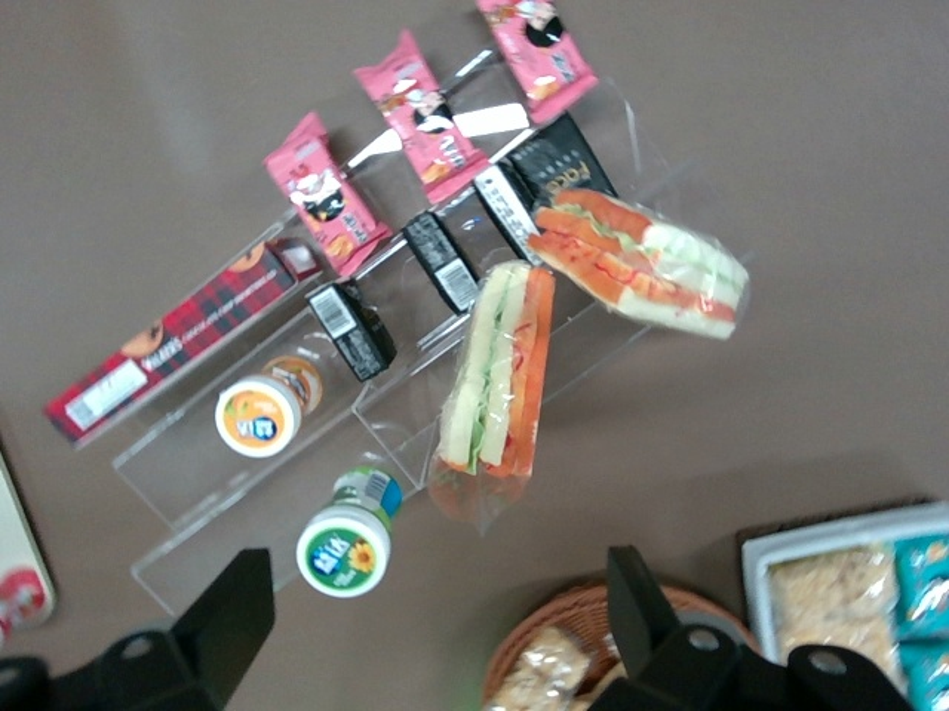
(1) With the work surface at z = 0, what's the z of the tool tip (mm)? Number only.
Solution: 401
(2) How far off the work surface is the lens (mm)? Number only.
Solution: 541
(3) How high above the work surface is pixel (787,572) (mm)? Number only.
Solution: 45
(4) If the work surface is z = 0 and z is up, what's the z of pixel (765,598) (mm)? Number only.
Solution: 46
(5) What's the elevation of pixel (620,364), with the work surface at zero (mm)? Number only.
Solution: 0
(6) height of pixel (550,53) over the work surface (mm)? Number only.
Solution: 67
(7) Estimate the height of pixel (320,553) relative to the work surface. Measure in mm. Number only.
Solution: 232
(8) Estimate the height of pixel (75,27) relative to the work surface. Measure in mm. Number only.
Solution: 0
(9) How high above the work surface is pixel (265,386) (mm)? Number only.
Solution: 170
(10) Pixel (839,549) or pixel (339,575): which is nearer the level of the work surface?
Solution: pixel (839,549)
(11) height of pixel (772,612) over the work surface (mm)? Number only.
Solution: 48
